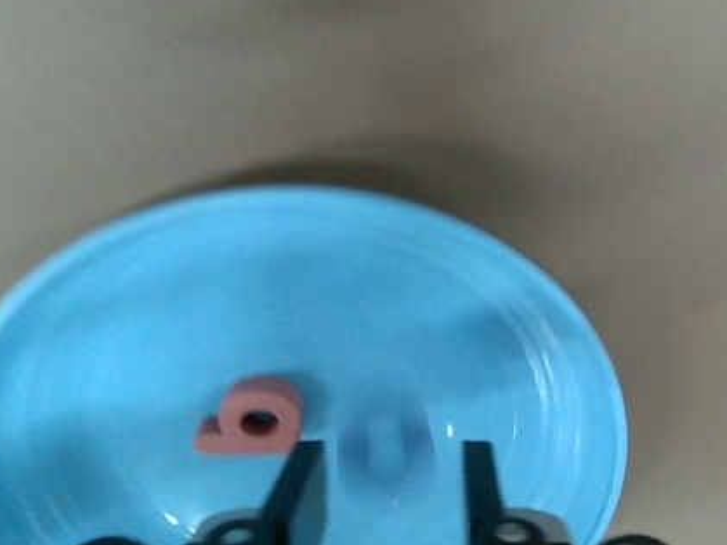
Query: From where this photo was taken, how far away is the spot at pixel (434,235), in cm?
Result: In camera coordinates, the spot at pixel (434,235) has a depth of 17.3 centimetres.
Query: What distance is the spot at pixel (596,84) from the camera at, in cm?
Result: Along the camera's viewing axis, the spot at pixel (596,84) is 17.7 centimetres out.
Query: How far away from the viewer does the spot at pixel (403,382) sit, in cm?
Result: Looking through the camera, the spot at pixel (403,382) is about 21.2 centimetres away.
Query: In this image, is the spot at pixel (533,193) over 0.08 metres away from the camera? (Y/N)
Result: Y
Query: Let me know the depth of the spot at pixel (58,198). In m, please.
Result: The estimated depth of the spot at pixel (58,198) from the camera is 0.190 metres.
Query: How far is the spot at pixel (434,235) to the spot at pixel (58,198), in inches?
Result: The estimated distance from the spot at pixel (58,198) to the spot at pixel (434,235) is 4.1 inches.
